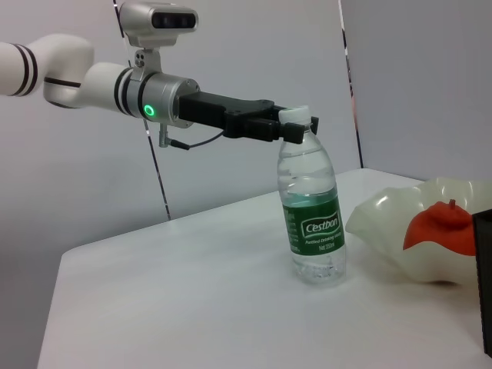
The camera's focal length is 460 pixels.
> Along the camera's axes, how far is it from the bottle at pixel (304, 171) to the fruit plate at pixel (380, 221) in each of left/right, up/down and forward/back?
101 mm to the right, 57 mm down, 92 mm forward
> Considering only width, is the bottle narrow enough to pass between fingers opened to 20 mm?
no
